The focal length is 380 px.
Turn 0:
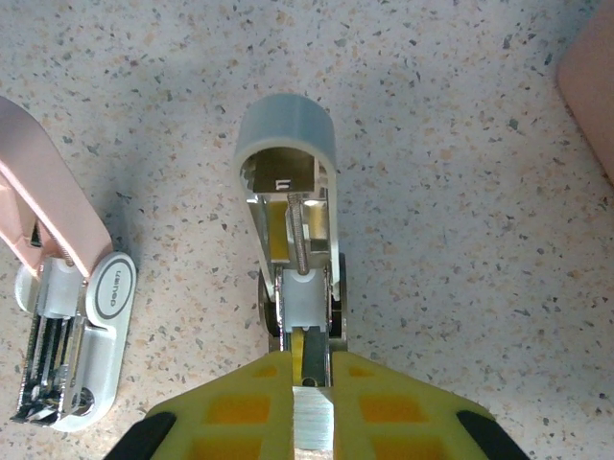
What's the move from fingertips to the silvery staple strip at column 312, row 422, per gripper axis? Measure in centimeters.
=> 0.0 cm left, 2.5 cm down and 0.5 cm forward
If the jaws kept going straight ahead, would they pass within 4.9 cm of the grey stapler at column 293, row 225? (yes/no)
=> Yes
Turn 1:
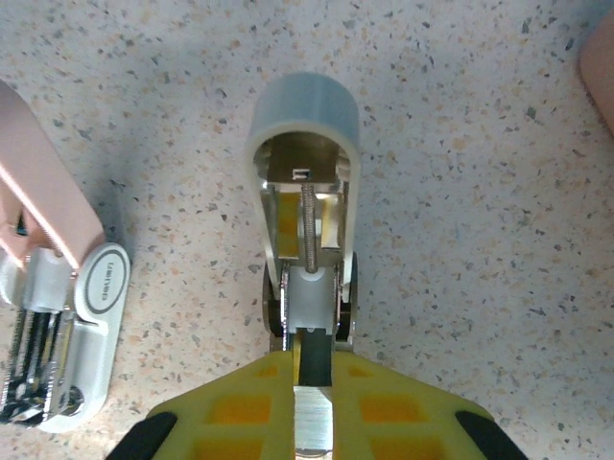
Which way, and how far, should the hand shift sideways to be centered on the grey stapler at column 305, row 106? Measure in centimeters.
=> 0.2 cm left
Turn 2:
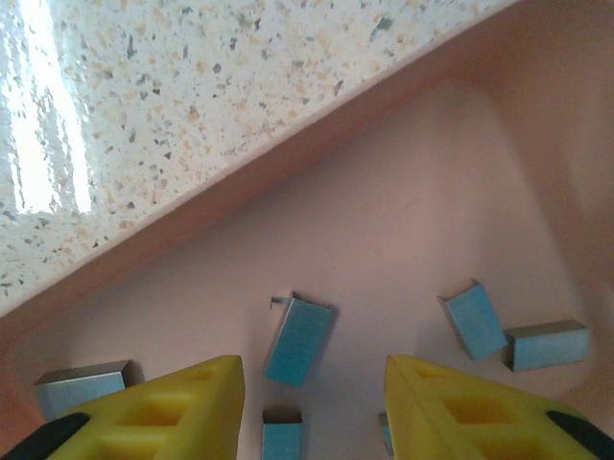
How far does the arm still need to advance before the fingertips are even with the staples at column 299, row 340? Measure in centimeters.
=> About 1.9 cm
